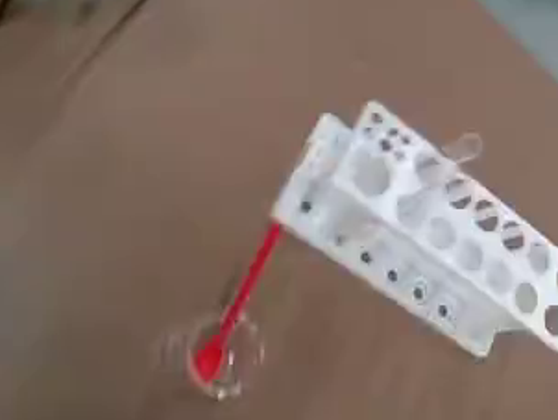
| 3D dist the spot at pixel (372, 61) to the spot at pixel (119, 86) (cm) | 21.6 |
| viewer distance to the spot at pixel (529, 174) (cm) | 65.3 |
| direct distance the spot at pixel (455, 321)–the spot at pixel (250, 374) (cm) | 18.3 |
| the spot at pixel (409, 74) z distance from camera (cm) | 61.4 |
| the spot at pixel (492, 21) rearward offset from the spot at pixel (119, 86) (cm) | 17.6 |
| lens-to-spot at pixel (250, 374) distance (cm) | 49.2 |
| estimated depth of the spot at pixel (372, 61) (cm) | 60.0 |
